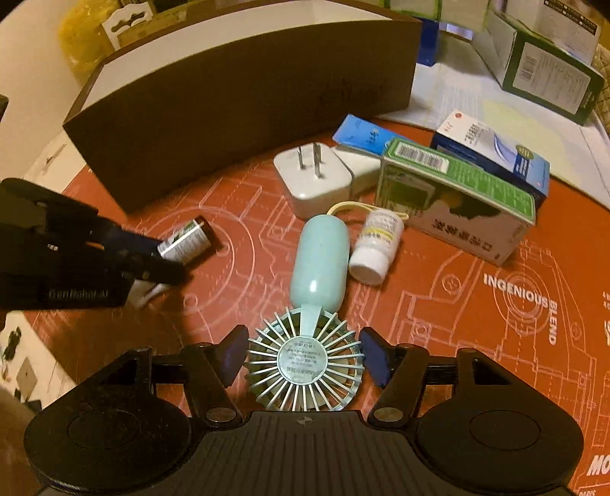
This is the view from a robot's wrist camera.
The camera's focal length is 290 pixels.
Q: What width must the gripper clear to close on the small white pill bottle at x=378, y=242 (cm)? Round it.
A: 3 cm.
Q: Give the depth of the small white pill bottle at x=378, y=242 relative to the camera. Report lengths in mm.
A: 176 mm.
